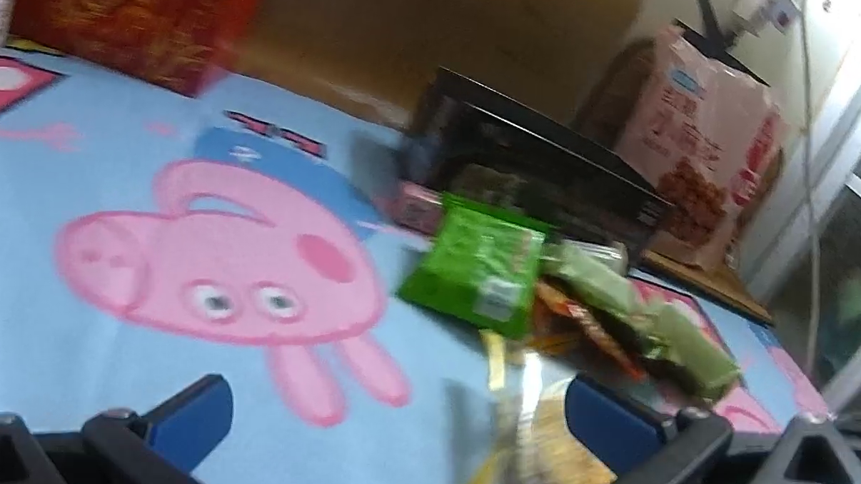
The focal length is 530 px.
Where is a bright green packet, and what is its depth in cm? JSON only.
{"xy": [474, 268], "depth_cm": 27.9}
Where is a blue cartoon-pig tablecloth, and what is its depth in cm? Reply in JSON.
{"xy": [36, 279], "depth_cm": 17.2}
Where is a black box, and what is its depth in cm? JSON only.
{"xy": [543, 165], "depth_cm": 36.1}
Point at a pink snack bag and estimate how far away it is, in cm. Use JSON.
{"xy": [699, 149], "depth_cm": 52.1}
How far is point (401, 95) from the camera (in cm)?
53.0
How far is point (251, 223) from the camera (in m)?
0.270
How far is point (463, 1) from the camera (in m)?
0.481
